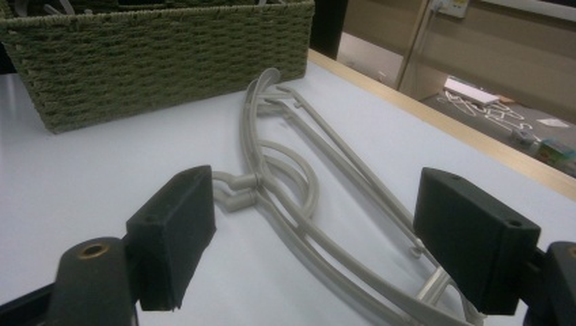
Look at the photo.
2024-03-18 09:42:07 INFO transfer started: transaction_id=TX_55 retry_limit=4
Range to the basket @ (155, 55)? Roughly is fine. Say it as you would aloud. three hundred fifty-four millimetres
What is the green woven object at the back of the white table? A basket
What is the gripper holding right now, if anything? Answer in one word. Nothing
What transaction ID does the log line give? The transaction ID is TX_55.
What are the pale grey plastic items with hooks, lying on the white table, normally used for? Hanging up clothes
